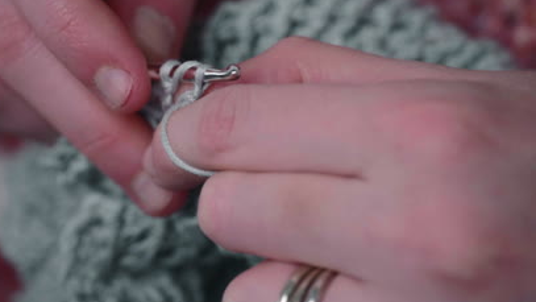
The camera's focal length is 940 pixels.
**The metal crochet hook vs point [470, 104]: is the first one farther from the camera? (yes/no)**
Yes.

**Camera distance of point [19, 123]?**
23.9 cm.

**Need depth of point [181, 223] from the camera.**
21.6 cm.

**Quick one: depth of point [349, 260]?**
15.8 cm.

**Judging from the image, how far is the metal crochet hook located at [208, 74] from point [470, 104]?**
5.2 cm.

